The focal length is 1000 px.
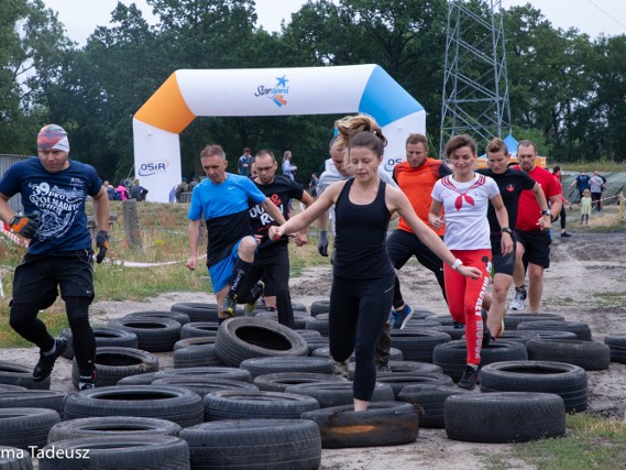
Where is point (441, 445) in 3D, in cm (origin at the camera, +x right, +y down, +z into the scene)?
(80, 131, 621)

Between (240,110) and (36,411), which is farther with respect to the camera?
(240,110)

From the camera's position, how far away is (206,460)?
207 inches

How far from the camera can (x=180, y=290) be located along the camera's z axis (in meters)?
15.4

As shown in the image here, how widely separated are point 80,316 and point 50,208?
807 mm

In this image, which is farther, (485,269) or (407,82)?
(407,82)

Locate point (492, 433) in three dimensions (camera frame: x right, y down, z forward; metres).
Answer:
(1.10, 1.22, 6.14)

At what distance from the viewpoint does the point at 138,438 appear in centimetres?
507

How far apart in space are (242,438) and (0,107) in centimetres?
6099

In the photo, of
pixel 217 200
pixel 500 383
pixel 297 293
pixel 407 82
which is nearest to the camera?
pixel 500 383

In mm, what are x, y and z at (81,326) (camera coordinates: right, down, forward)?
(-1683, 665, 7250)

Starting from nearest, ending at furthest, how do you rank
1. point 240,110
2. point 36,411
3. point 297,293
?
1. point 36,411
2. point 297,293
3. point 240,110

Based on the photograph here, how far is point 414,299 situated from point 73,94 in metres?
63.6

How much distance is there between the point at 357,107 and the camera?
29685 millimetres

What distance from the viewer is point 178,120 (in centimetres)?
3115

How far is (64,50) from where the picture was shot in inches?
3010

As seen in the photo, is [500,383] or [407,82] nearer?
[500,383]

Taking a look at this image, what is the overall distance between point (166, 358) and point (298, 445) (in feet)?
15.7

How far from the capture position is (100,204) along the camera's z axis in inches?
304

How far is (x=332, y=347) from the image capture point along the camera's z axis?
21.3 ft

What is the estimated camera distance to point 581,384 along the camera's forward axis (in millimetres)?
7202

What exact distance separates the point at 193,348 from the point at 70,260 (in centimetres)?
187

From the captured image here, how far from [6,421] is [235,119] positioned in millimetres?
60858
